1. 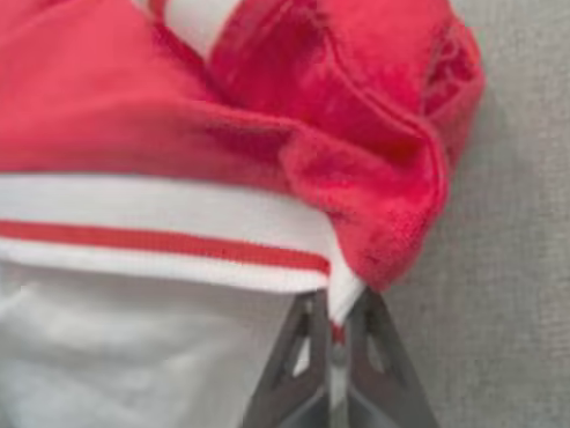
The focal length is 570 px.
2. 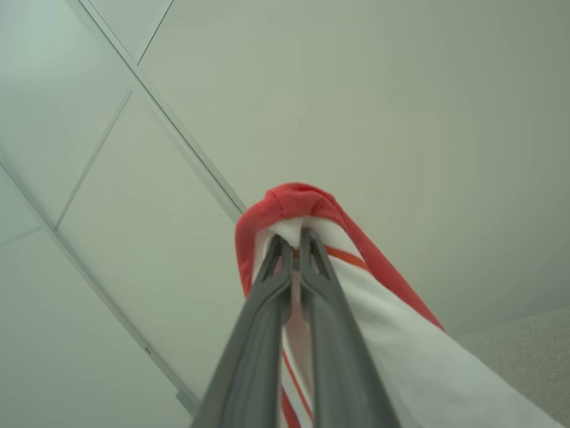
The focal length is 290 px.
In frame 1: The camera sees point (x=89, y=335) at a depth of 4.6 inches.
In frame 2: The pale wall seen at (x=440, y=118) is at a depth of 20.3 inches.
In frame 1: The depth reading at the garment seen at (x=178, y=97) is 3.8 inches.
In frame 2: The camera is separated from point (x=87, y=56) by 28.2 inches.
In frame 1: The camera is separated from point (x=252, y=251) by 3.9 inches.
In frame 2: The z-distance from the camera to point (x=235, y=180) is 27.8 inches.
